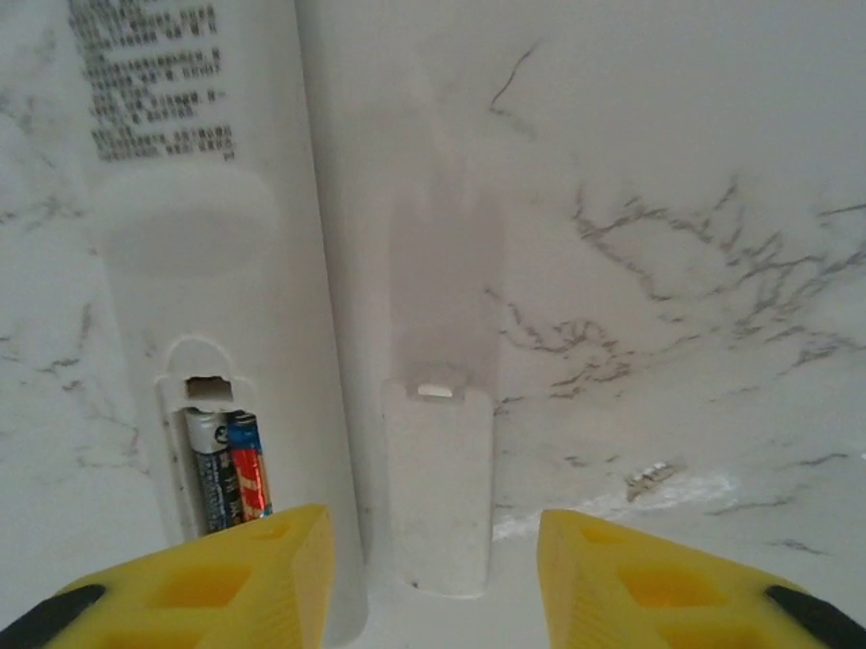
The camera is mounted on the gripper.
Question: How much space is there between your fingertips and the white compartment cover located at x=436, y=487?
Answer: approx. 38 millimetres

